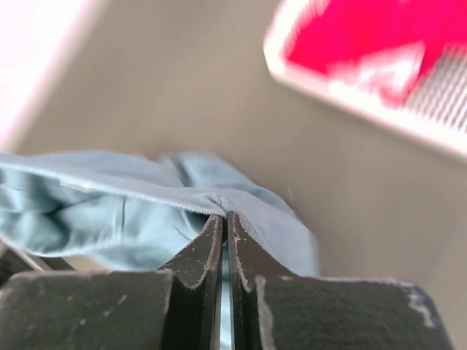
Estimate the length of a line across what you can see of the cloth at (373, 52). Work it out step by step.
Physical size ≈ 19.5 cm
Opposite edges: (290, 52), (442, 52)
Apparent size = 442 − 290 = 152 px
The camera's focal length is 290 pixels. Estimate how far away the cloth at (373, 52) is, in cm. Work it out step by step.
Distance = focal length × physical size / apparent size = 290 × 19.5 / 152 = 37.2 cm
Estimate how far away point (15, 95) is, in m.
0.652
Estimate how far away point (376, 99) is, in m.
0.399
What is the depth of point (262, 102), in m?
0.512
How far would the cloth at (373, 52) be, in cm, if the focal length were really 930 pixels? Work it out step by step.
Distance = focal length × physical size / apparent size = 930 × 19.5 / 152 = 119.3 cm
